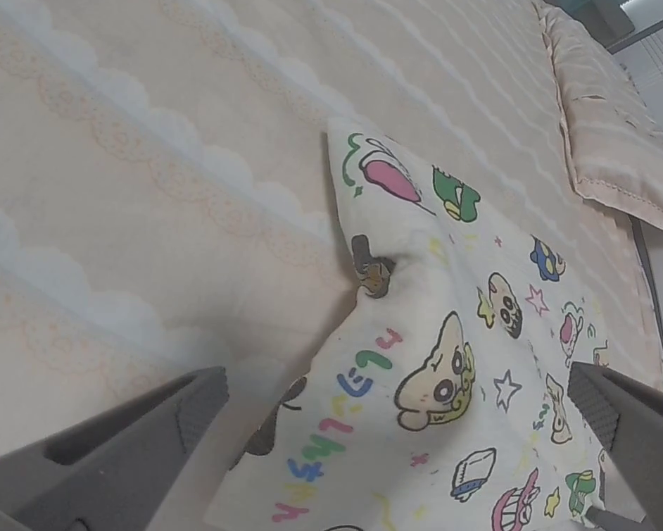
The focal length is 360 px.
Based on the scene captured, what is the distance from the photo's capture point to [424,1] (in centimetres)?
31.6

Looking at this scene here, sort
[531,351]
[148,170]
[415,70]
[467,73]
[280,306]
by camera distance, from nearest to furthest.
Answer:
[148,170], [280,306], [531,351], [415,70], [467,73]

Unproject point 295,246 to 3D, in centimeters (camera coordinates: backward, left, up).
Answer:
(-17.3, 1.7, 0.9)

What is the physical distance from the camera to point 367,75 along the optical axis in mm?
230

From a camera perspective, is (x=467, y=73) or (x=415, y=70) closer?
(x=415, y=70)

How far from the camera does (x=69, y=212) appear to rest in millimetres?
119

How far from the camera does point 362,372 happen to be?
13.3 centimetres

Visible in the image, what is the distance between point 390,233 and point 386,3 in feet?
0.819

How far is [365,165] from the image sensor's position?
16.2 cm

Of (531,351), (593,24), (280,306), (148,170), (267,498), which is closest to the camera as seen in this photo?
(267,498)

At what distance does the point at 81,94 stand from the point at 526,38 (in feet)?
2.466

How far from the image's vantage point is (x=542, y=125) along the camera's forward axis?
44.4 centimetres

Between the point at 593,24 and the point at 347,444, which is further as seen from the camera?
the point at 593,24

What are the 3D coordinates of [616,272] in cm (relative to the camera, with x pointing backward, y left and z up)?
(-51.8, -48.8, -3.1)

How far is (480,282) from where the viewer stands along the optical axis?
0.203 meters

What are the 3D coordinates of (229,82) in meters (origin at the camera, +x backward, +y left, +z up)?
(-0.167, 0.054, 0.089)

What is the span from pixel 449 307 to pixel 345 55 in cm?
18.1

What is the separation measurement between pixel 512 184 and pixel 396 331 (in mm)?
264

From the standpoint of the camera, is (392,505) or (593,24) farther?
(593,24)

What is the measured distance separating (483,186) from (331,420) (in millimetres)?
238

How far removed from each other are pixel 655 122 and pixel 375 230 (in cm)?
97.5

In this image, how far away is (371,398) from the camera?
131 mm

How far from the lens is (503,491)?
0.559ft
